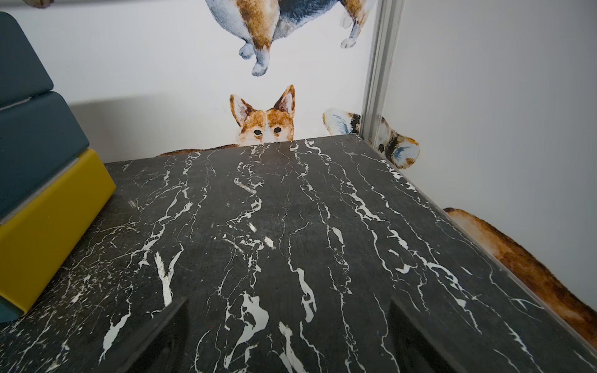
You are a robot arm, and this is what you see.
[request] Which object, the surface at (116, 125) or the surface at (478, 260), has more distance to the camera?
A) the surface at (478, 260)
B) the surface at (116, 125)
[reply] B
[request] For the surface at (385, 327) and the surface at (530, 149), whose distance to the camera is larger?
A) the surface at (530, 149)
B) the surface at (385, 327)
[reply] A
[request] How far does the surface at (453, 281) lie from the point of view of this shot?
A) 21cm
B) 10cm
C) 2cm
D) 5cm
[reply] A
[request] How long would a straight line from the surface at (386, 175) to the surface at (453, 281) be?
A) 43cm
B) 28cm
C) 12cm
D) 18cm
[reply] D
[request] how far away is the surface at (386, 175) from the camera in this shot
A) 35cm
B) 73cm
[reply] A
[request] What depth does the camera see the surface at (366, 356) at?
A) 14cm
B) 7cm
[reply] B
